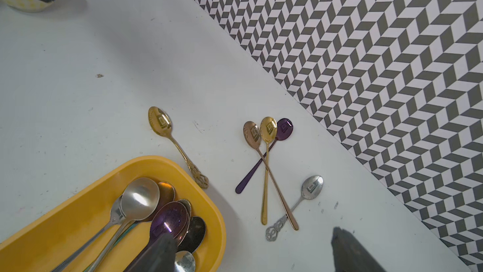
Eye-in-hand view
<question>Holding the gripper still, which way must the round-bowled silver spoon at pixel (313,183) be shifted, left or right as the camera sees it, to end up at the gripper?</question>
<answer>left</answer>
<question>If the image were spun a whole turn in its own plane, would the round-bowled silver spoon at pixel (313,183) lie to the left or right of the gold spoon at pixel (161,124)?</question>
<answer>right</answer>
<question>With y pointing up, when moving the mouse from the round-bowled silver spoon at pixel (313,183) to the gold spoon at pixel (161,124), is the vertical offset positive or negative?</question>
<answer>positive</answer>
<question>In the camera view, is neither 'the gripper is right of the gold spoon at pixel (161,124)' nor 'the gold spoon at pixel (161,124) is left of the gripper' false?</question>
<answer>yes</answer>
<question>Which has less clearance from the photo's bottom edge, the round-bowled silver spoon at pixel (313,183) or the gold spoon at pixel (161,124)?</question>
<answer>the round-bowled silver spoon</answer>
